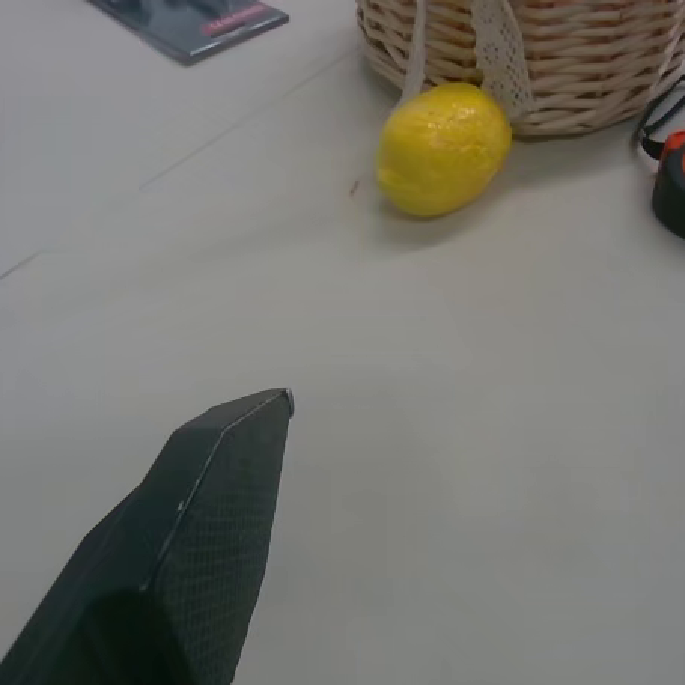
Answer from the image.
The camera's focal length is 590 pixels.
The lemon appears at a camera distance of 10 inches.
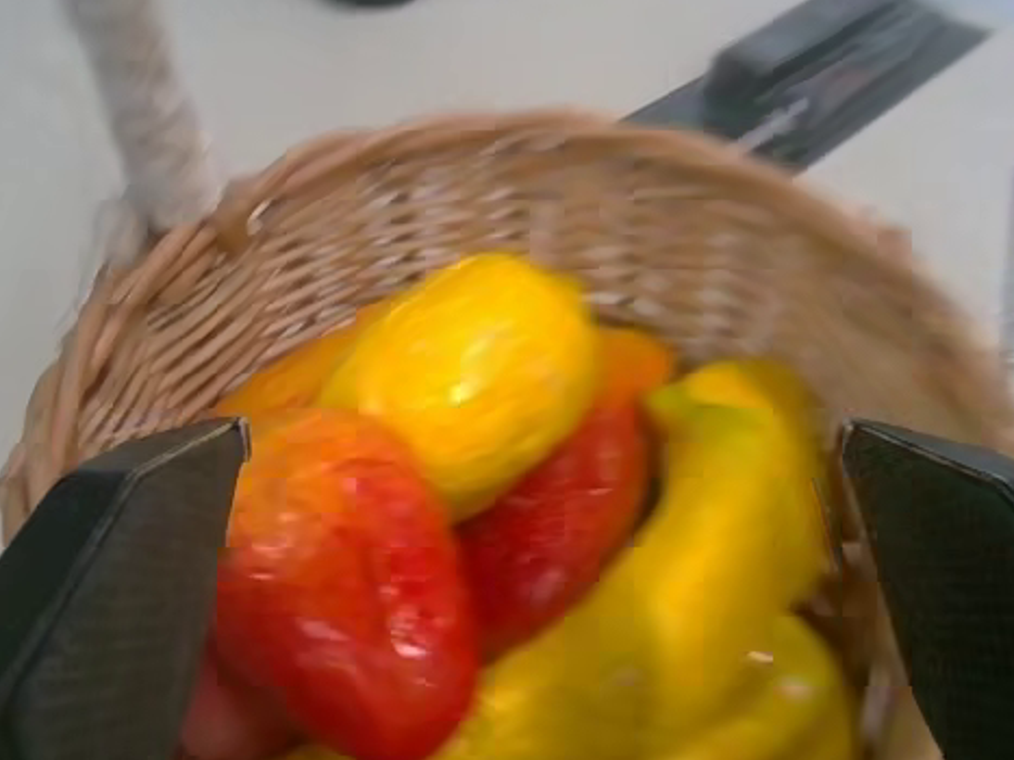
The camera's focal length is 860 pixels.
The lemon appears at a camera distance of 7 inches.
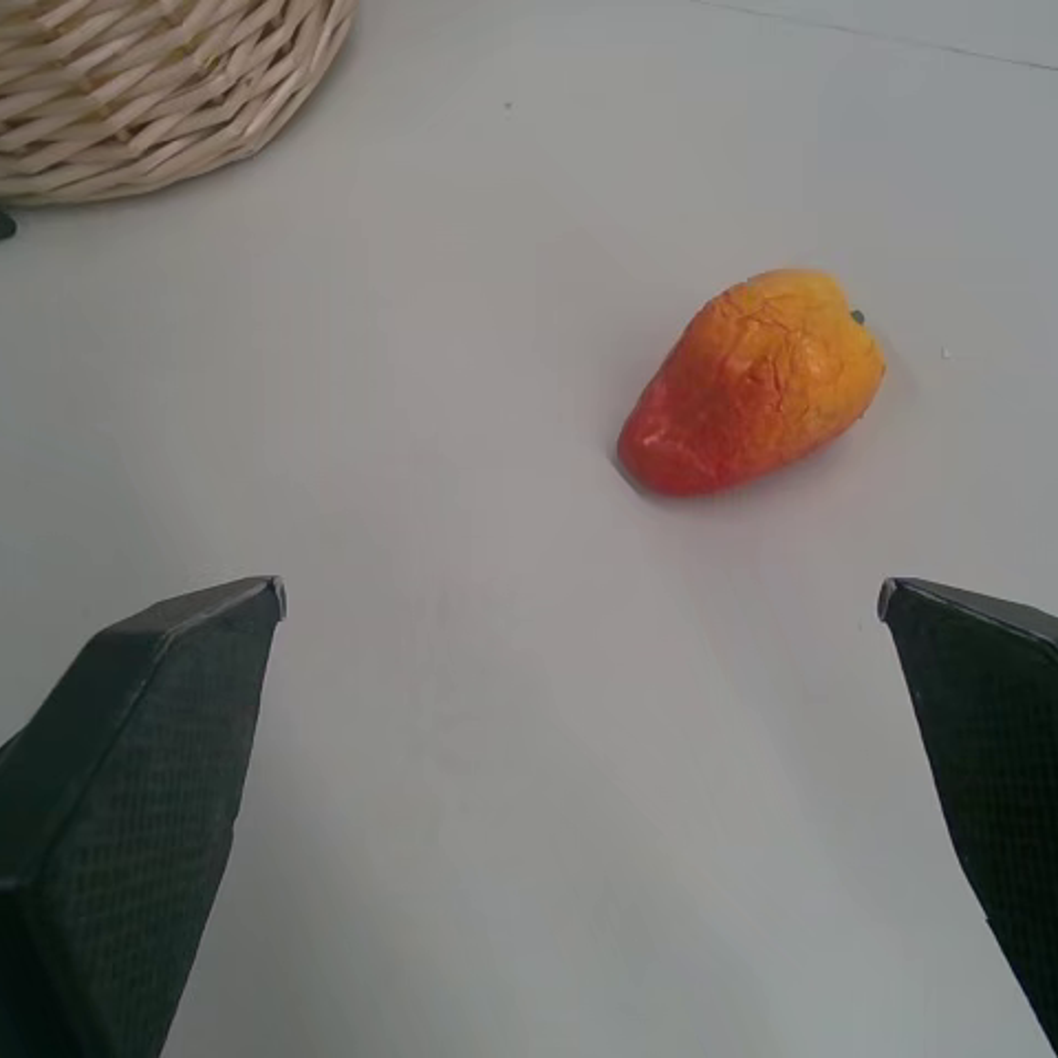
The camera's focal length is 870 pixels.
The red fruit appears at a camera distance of 8 inches.
